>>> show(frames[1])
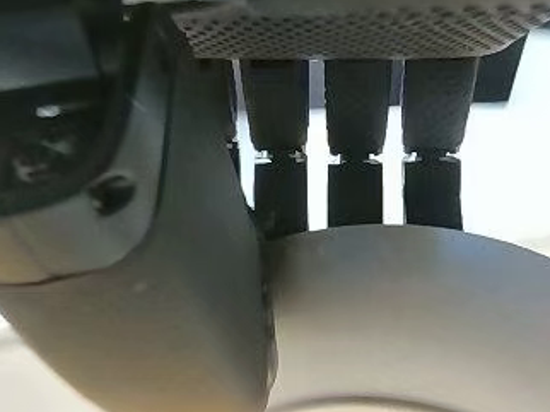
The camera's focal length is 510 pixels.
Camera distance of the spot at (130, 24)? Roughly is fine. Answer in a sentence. Seen from the camera, the spot at (130, 24) lies at a depth of 6 cm.
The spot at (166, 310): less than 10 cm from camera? Yes
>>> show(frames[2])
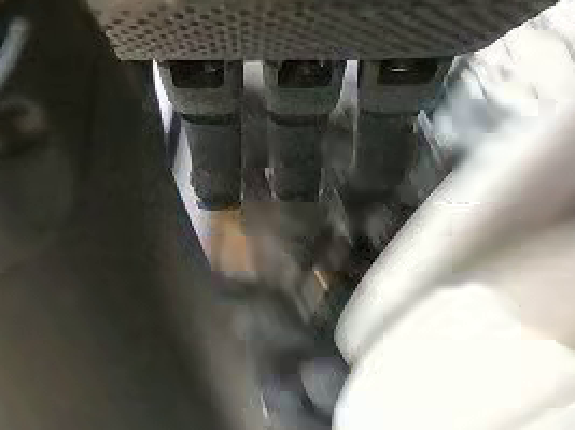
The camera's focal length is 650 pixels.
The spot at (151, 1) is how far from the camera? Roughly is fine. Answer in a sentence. Seen from the camera, the spot at (151, 1) lies at a depth of 7 cm.
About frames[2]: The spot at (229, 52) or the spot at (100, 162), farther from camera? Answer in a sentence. As for the spot at (229, 52) and the spot at (100, 162), the farther away is the spot at (229, 52).
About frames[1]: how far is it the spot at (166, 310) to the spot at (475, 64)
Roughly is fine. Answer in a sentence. From the spot at (166, 310) to the spot at (475, 64) it is 10 cm.
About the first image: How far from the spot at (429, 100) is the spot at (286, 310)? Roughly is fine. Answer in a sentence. A straight line from the spot at (286, 310) to the spot at (429, 100) would be 6 cm long.
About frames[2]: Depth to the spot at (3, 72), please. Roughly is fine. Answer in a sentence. The spot at (3, 72) lies at roughly 5 cm from the camera.
